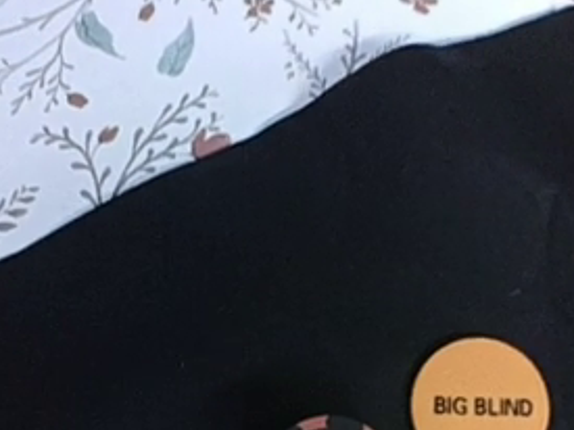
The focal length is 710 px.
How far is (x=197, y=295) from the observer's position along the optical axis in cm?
24.7

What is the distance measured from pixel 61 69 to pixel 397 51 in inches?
5.52

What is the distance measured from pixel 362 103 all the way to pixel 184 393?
128 mm

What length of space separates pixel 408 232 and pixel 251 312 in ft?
0.21

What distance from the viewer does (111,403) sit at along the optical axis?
231mm

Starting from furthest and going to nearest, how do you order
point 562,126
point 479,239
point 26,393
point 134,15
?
point 134,15 > point 562,126 > point 479,239 > point 26,393

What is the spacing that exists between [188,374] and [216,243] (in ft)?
0.16

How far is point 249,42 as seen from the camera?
29.6 centimetres

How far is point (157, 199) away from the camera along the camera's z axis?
0.26m

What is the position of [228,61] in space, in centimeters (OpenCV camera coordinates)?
(-2.4, -6.4, 29.2)

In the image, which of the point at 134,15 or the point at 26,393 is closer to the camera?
the point at 26,393

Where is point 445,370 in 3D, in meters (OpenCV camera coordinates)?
(0.054, 0.053, 0.234)

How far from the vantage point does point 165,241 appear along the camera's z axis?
0.838 ft

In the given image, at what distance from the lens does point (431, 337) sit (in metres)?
0.24

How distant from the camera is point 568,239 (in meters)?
0.25

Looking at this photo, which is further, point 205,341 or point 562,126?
point 562,126

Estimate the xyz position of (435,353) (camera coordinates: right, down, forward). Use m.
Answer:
(0.051, 0.047, 0.237)

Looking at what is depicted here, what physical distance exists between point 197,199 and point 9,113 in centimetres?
9.4

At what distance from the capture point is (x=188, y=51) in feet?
0.97

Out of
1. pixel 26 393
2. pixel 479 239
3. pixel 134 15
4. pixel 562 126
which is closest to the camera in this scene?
pixel 26 393

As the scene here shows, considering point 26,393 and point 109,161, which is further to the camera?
point 109,161

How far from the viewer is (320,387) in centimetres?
23.3

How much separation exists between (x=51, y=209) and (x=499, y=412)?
0.18m
